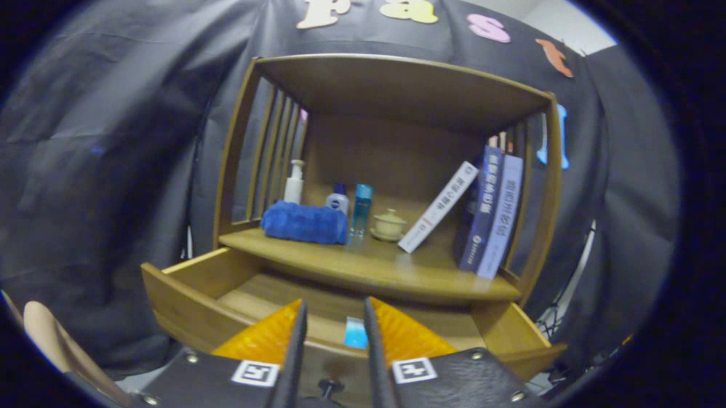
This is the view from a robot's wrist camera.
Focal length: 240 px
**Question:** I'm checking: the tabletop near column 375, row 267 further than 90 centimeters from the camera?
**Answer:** No.

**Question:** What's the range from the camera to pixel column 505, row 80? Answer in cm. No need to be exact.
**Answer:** About 29 centimeters.

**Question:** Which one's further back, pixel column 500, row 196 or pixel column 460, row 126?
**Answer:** Pixel column 460, row 126.

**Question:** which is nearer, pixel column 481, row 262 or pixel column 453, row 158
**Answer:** Pixel column 481, row 262.

